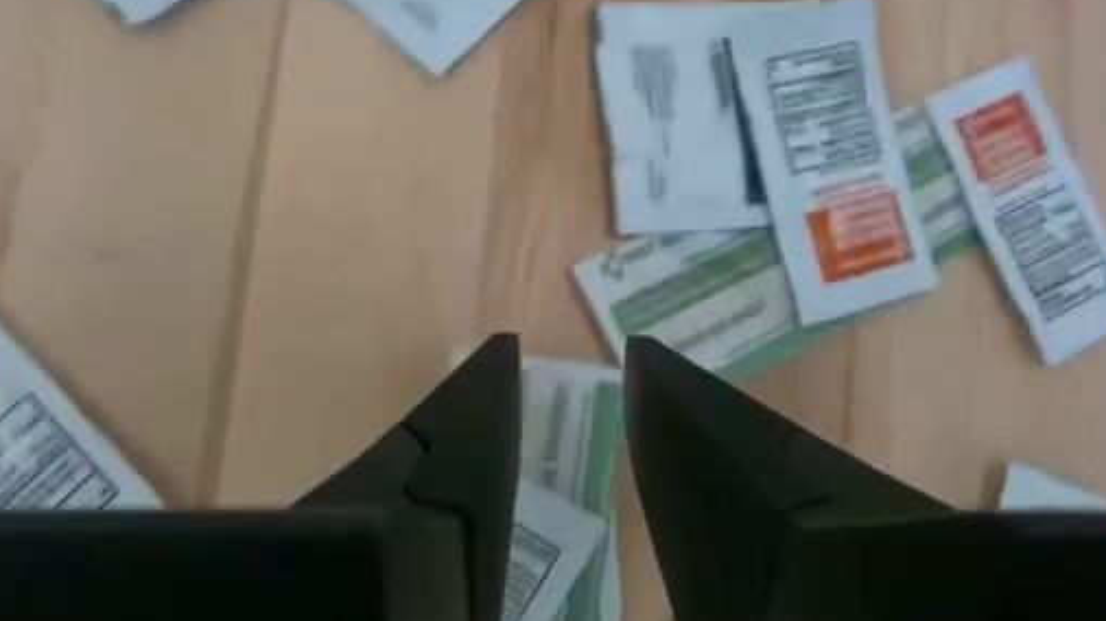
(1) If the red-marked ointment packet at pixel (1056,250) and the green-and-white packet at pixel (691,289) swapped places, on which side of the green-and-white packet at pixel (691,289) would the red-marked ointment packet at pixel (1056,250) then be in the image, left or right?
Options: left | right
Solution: left
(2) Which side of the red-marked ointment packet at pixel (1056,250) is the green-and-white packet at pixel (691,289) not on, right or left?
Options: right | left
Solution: right
